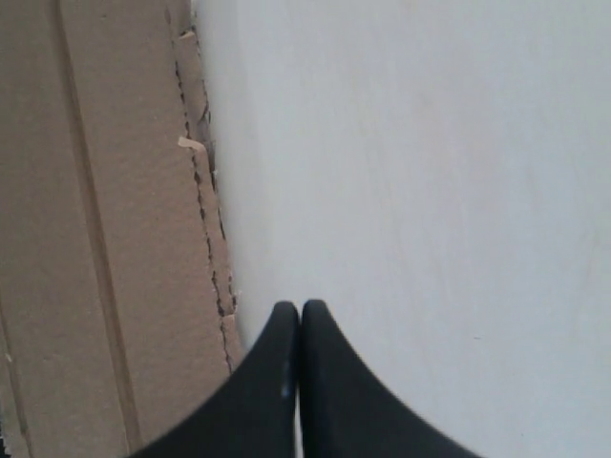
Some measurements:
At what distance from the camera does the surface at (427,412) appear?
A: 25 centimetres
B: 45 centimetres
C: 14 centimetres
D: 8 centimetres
A
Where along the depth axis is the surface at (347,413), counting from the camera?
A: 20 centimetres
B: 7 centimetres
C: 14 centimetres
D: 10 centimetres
B
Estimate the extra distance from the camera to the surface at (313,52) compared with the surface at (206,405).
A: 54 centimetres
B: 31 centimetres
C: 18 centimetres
C
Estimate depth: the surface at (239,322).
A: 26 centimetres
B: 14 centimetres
A
